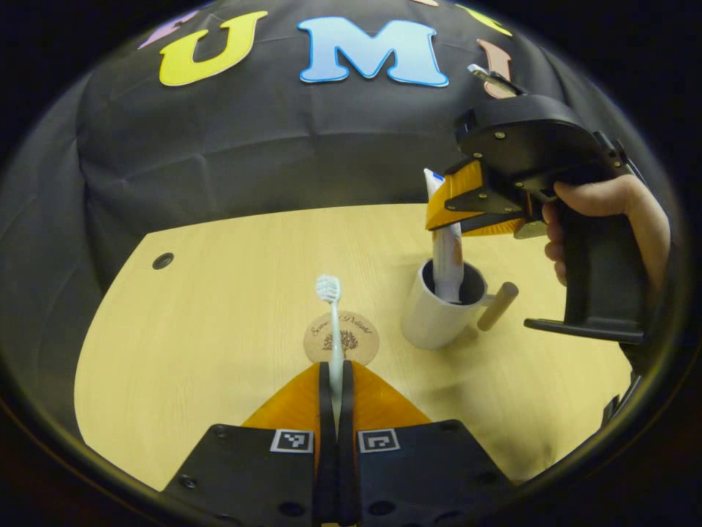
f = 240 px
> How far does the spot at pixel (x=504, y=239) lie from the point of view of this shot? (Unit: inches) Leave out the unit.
20.2
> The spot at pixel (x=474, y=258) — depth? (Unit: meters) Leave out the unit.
0.451
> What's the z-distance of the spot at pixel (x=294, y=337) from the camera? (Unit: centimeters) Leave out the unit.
30.5
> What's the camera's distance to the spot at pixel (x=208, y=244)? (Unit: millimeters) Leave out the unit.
464
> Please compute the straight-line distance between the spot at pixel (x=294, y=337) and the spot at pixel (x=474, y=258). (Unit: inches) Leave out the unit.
15.7
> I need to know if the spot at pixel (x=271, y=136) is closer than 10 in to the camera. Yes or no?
no
